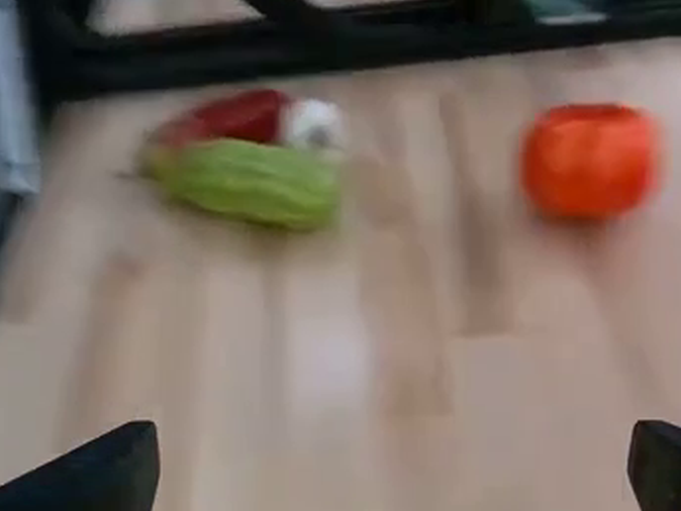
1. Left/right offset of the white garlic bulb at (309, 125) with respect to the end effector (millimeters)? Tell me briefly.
Maybe 38 millimeters to the left.
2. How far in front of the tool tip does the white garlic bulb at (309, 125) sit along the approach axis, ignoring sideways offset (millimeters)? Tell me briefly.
About 349 millimeters.
